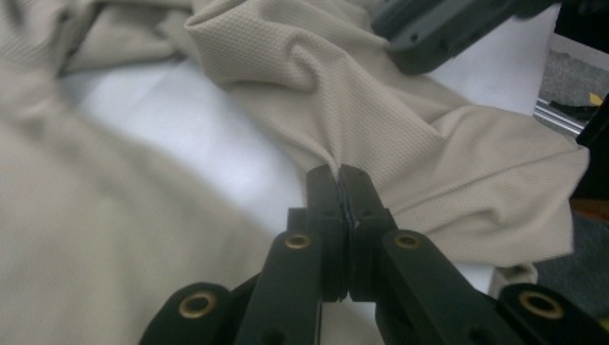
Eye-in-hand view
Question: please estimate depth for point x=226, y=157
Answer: About 12.2 centimeters.

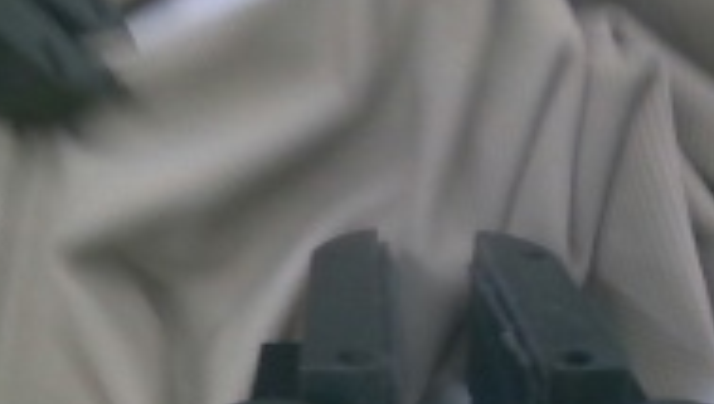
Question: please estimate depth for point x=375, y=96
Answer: About 11.8 centimeters.

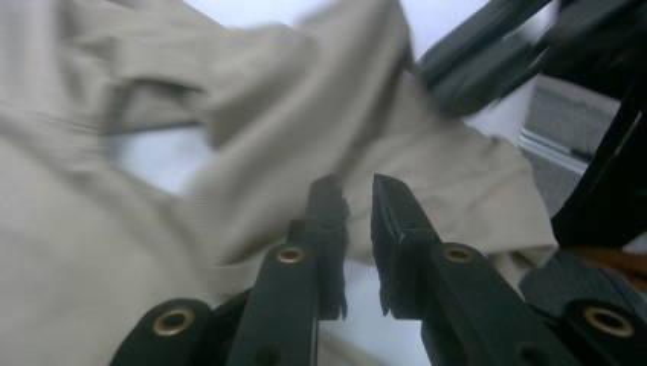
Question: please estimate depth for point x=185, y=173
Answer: About 15.5 centimeters.

